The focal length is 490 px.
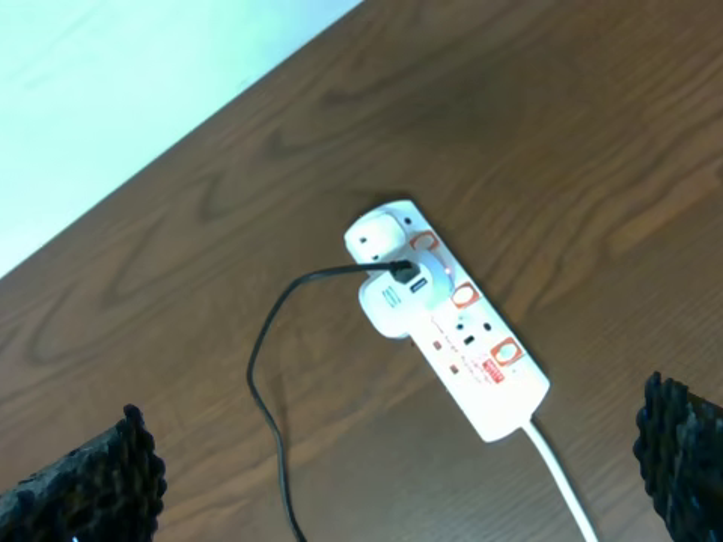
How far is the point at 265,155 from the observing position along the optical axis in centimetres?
49.6

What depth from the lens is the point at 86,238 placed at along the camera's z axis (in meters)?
0.536

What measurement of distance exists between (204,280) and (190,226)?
0.200ft

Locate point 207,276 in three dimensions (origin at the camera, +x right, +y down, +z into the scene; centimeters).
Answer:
(-15.0, 0.5, 48.4)

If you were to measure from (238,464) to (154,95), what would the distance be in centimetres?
35.0

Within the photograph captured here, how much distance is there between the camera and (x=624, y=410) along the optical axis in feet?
1.176

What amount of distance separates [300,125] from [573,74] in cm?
26.0

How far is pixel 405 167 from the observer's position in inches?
17.72

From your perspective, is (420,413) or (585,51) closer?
(420,413)

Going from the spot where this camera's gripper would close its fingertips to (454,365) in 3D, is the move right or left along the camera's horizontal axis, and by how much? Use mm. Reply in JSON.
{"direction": "right", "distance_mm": 68}

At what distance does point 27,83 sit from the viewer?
0.398 metres

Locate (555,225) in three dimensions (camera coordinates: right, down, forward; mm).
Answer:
(163, -39, 404)

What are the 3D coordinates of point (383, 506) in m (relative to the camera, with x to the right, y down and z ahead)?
(0.018, 0.189, 0.391)

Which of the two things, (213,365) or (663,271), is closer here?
(663,271)

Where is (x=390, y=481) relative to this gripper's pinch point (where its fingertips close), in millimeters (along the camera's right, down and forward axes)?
(20, 135, 299)

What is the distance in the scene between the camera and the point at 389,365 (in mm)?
415

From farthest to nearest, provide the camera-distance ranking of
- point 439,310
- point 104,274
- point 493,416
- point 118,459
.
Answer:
point 104,274 → point 439,310 → point 493,416 → point 118,459

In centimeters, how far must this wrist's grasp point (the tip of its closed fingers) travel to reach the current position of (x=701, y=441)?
5.4

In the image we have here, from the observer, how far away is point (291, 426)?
427mm

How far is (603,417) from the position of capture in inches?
14.23

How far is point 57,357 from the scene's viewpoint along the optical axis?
512 mm

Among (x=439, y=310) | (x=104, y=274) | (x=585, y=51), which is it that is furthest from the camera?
(x=104, y=274)

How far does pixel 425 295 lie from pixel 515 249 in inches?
4.06

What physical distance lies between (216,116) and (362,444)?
0.364m

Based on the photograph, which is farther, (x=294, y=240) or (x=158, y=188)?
(x=158, y=188)

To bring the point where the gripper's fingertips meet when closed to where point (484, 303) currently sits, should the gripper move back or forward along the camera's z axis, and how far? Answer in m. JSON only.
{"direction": "forward", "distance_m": 0.289}

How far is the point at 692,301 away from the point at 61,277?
60.1 cm
